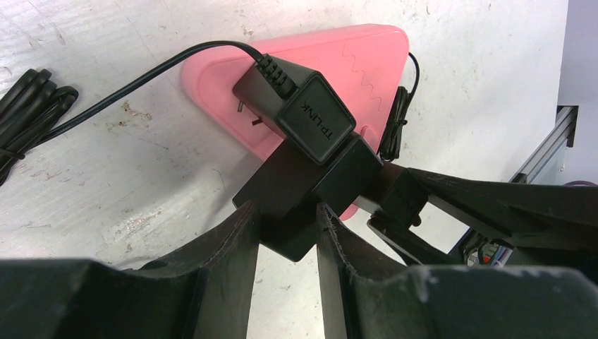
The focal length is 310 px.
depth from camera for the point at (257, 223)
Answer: 13.5 cm.
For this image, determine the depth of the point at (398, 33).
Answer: 18.1 cm.
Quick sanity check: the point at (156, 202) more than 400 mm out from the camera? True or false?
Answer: False.
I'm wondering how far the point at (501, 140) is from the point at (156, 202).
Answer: 45.6 cm.
